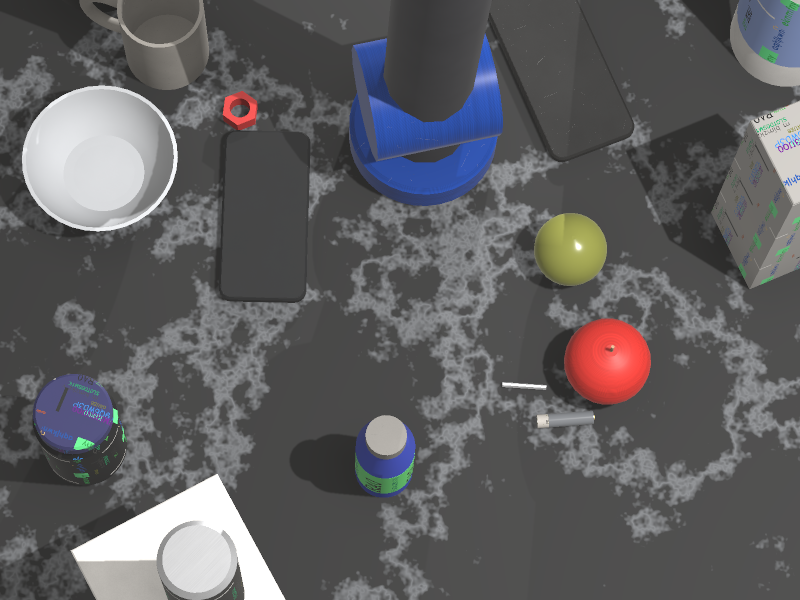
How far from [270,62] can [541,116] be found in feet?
0.731

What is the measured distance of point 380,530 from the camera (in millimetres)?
1911

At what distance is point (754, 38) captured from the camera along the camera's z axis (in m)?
1.974

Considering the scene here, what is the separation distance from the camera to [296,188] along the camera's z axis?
6.504ft

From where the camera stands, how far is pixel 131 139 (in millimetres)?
1993

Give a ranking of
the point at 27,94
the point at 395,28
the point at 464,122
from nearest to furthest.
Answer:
1. the point at 395,28
2. the point at 464,122
3. the point at 27,94

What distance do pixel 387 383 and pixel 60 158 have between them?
1.038ft

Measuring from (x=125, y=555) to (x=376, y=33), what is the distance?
50.4 centimetres

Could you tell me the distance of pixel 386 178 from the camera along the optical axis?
6.427 feet

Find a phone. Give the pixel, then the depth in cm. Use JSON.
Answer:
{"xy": [265, 216], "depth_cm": 197.5}

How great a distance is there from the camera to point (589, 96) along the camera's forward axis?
201.1 cm

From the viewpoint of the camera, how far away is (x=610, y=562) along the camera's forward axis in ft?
6.258

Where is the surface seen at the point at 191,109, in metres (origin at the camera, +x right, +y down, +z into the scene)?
(-0.167, -0.153, 2.009)

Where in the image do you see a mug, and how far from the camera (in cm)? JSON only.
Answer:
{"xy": [159, 38], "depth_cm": 202.2}

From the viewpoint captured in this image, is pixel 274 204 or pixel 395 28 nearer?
pixel 395 28

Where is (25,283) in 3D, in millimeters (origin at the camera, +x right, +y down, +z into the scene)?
(-293, -13, 1963)

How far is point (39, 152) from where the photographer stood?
197.1cm

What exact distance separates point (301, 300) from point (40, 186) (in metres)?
0.223

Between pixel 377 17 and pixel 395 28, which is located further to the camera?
pixel 377 17
